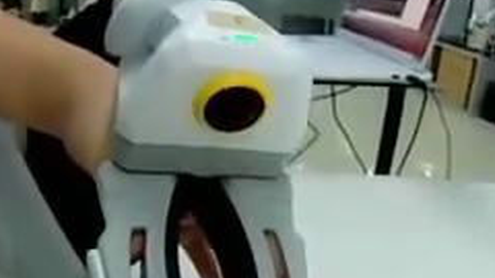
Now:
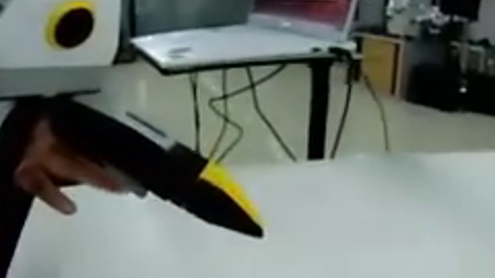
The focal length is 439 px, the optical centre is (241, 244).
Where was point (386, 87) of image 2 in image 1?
[460, 101]
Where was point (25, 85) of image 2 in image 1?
moved
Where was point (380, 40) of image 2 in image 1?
[459, 52]
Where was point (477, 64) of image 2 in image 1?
out of view
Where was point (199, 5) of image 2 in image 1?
out of view
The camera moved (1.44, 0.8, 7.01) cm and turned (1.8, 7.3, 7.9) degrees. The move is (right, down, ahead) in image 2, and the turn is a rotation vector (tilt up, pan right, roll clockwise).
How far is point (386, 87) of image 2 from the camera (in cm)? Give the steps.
In image 1: (460, 101)
Lens distortion: too large to triangulate
Depth ≈ 440.7 cm
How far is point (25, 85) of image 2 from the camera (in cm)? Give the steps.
In image 1: it moved, so can't triangulate
Depth ≈ 18.6 cm
